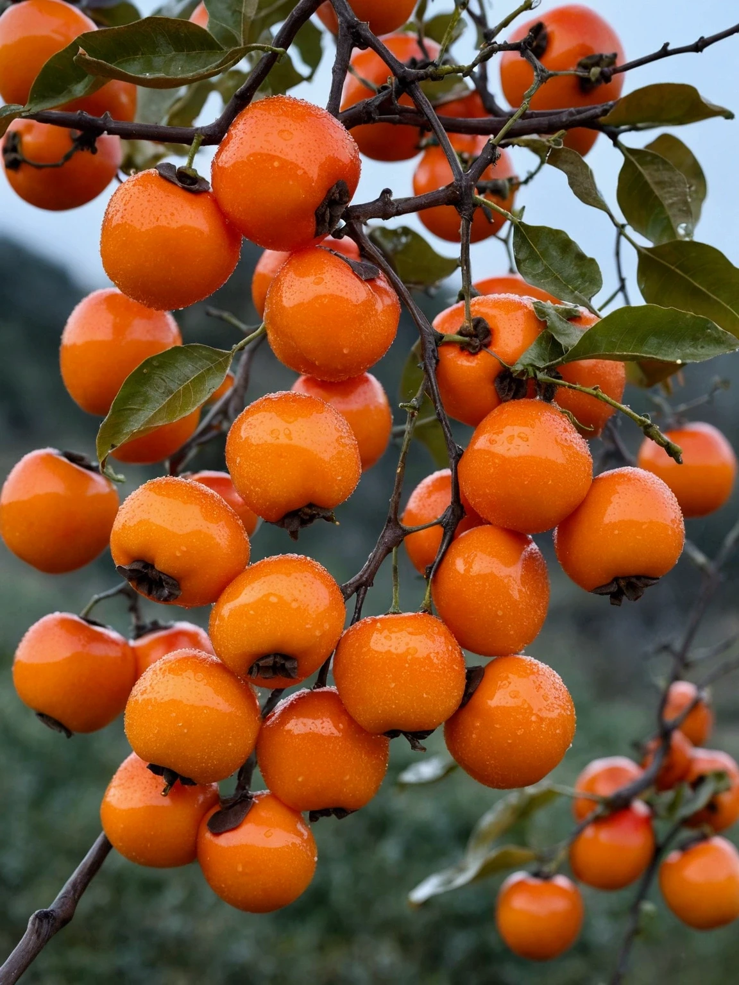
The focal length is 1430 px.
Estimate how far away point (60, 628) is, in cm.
70.5
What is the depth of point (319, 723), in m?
0.577
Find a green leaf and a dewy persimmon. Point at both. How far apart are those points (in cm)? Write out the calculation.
Green leaf: pixel (163, 392), depth ~ 59.2 cm
Dewy persimmon: pixel (286, 172), depth ~ 55.9 cm
Gap across the image ~ 9.9 cm
Depth gap = 59.2 - 55.9 = 3.3 cm
Distance = sqrt(gap across the image**2 + depth gap**2) = sqrt(9.9**2 + 3.3**2) = 10.4 cm
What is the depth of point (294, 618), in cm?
54.9
